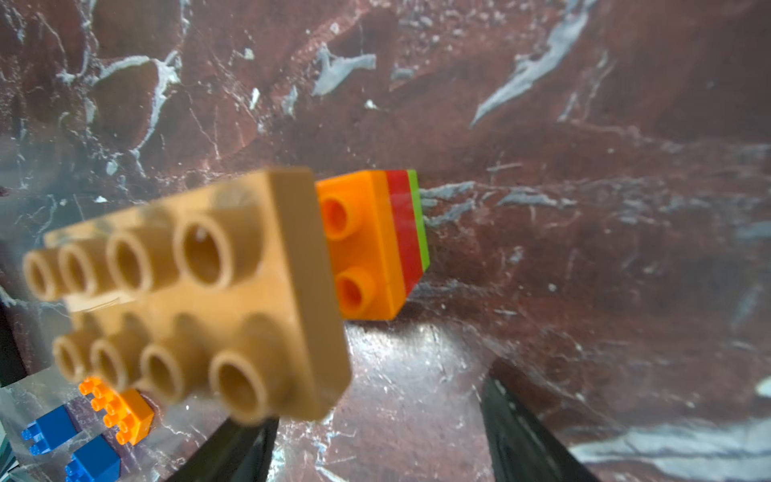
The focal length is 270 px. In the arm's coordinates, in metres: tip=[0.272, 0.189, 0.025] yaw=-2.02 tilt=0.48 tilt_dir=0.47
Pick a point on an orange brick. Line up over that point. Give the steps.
Orange brick: pixel (354, 201)
Going straight down, the gripper lands at: (396, 363)
Gap right in the image ≈ 0.004 m
Gap up in the image ≈ 0.064 m
Image right, in the arm's axes = (cos(yaw), sin(yaw)) = (cos(-2.02), sin(-2.02)) = (-0.434, -0.901)
Image up, in the arm's axes = (-sin(yaw), cos(yaw)) = (0.901, -0.434)
Move = gap right × image right + gap up × image up = 0.004 × (-0.434, -0.901) + 0.064 × (0.901, -0.434) = (0.056, -0.031) m
Goal = tip + move = (0.272, 0.189) + (0.056, -0.031) = (0.328, 0.158) m
Length of the move = √(0.056² + (-0.031)²) = 0.064 m
Lined up to begin with (within 0.02 m)? 0.064 ≥ 0.02, so no
